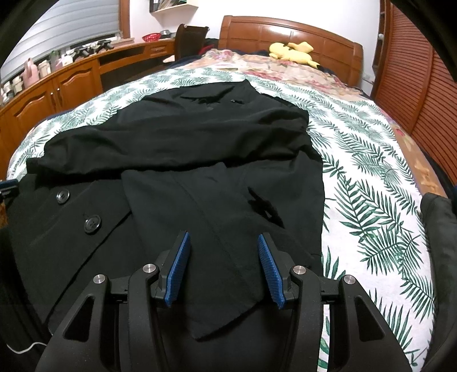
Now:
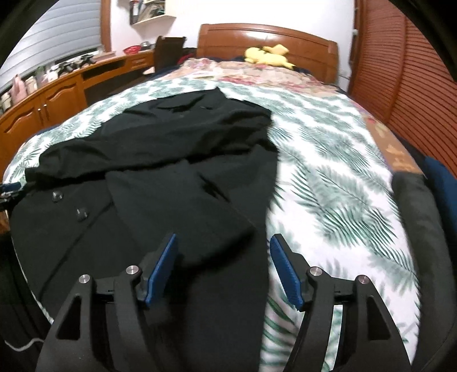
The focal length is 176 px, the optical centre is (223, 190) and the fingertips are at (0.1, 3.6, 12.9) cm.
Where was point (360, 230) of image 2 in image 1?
[395, 255]
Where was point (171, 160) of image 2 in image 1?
[203, 163]
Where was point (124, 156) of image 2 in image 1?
[145, 152]
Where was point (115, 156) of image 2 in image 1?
[133, 151]
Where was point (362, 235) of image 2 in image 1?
[396, 261]
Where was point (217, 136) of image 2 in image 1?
[257, 137]
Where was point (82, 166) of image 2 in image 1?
[94, 161]
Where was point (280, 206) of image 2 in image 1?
[326, 226]
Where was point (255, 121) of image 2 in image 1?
[295, 123]
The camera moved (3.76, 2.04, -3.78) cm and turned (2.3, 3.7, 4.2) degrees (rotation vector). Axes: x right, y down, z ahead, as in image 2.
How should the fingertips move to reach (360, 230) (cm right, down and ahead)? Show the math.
Same point in image 1: (395, 255)
Lens distortion: too large to triangulate
Depth ~ 18.9 cm
Right of the camera ~ 19.6 cm
Down from the camera ~ 5.8 cm
From the fingertips = (right, down, depth) - fingertips = (19.6, 5.8, 18.9) - (0.1, 3.6, 12.9) = (19.5, 2.2, 6.0) cm
If I closed now, would that point be between the fingertips? no
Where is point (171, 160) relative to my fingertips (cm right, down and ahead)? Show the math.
Same point in image 1: (203, 163)
Lens distortion: too large to triangulate
Depth ~ 25.8 cm
Right of the camera ~ -7.9 cm
Down from the camera ~ -4.5 cm
From the fingertips = (right, down, depth) - fingertips = (-7.9, -4.5, 25.8) - (0.1, 3.6, 12.9) = (-8.0, -8.1, 12.9) cm
If I closed now, would that point be between the fingertips? no
